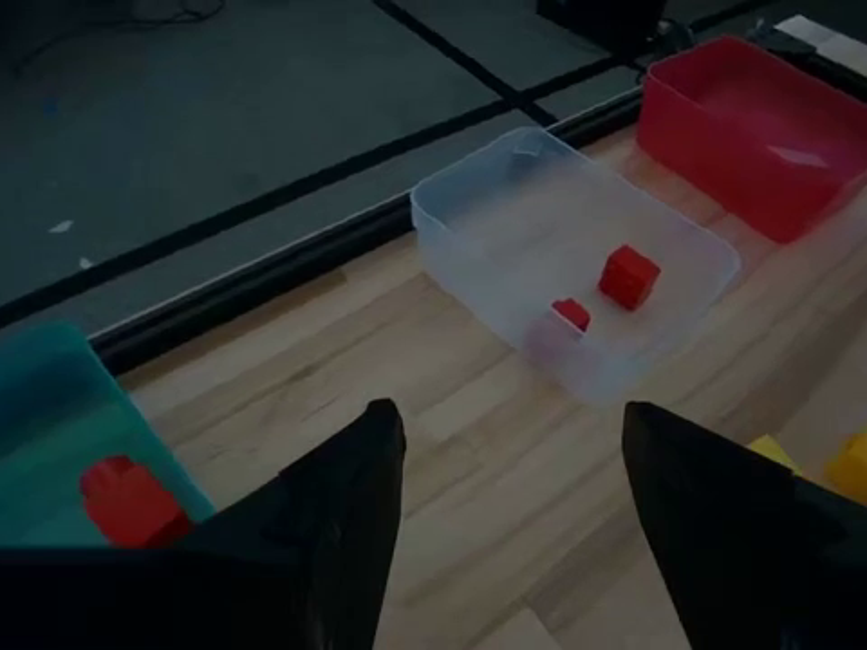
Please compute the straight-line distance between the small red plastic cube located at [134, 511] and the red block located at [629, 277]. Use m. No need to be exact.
0.32m
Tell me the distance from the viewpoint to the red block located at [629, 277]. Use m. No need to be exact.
0.39m
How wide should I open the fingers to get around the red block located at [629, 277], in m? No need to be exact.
0.03m
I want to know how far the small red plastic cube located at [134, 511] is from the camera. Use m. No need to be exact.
0.28m
